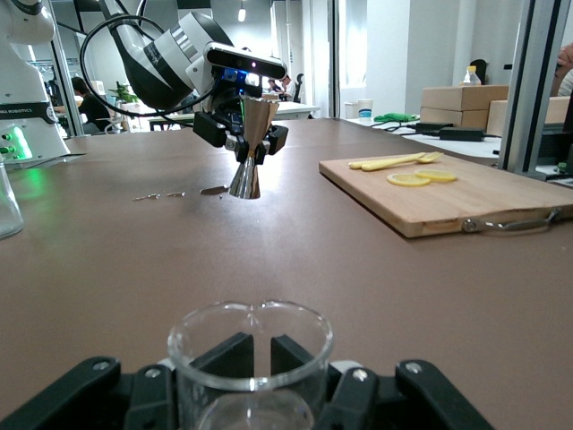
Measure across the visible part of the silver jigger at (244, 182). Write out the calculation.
Real size ≈ 4.3 cm
Edges: (244, 162), (244, 198)
Size in pixels = 198 − 162 = 36 px
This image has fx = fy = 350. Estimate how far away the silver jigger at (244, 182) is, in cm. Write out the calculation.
Depth = focal length × real size ÷ size in pixels = 350 × 4.3 ÷ 36 = 41.8 cm
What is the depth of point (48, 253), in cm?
35.8
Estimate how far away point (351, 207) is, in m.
0.445
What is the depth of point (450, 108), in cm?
106.3
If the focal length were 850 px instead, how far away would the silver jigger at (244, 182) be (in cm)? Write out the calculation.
Depth = focal length × real size ÷ size in pixels = 850 × 4.3 ÷ 36 = 101.5 cm
